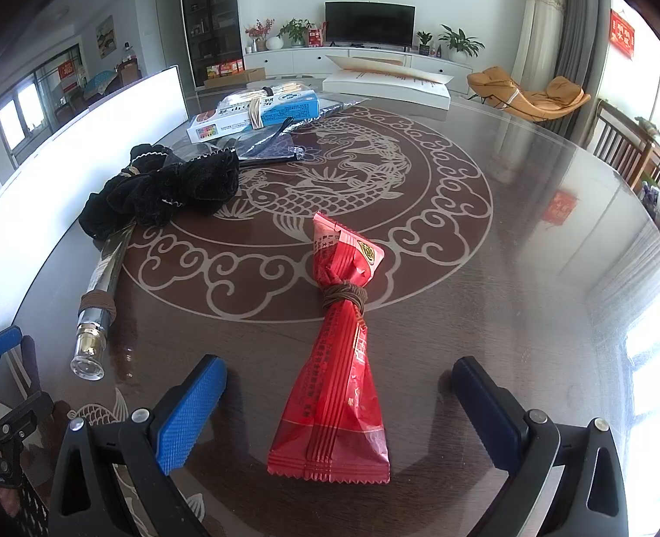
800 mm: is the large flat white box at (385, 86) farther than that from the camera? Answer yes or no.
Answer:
No.
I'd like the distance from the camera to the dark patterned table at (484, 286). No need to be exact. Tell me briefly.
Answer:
Close to 136 mm.
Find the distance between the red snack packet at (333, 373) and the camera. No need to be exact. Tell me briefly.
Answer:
Depth: 84 mm.
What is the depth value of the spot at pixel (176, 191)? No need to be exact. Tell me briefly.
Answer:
159 mm, roughly.
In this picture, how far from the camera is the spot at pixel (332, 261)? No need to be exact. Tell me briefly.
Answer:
116 mm.
